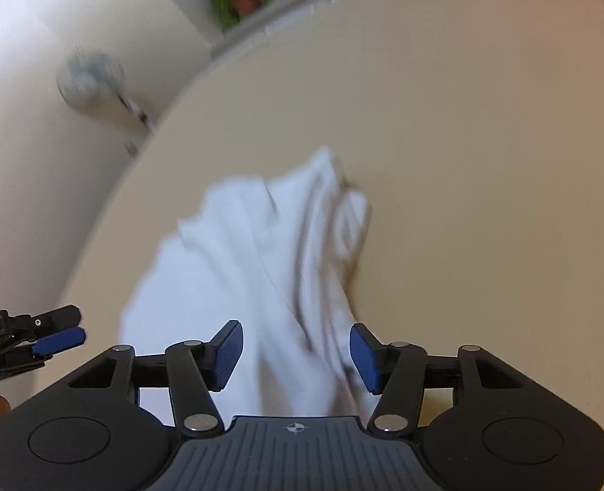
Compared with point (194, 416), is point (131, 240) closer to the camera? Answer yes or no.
No
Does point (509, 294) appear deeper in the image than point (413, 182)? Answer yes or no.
No
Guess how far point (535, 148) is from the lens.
0.205 m
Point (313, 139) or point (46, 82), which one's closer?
Point (313, 139)
